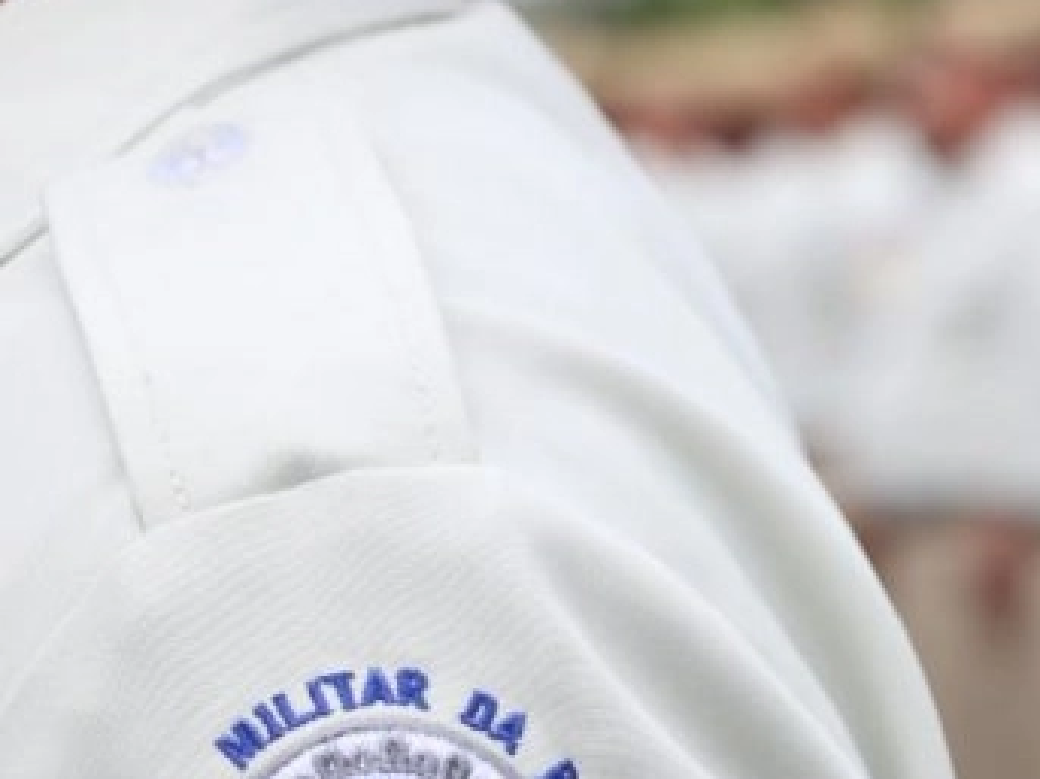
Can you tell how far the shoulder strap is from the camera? 1.36 meters
